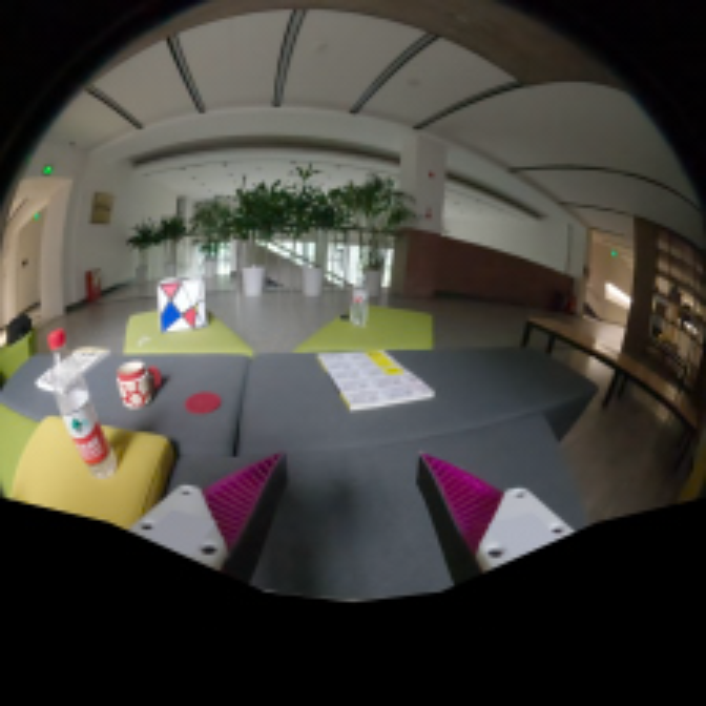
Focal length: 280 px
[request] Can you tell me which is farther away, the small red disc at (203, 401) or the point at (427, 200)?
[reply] the point at (427, 200)
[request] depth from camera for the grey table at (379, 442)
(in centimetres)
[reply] 52.1 cm
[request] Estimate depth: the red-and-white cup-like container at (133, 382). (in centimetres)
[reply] 47.0 cm
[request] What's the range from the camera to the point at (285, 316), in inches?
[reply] 113.2 in
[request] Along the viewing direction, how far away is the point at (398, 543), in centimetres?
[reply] 30.4 cm
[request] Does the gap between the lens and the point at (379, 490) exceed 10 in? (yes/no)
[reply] yes
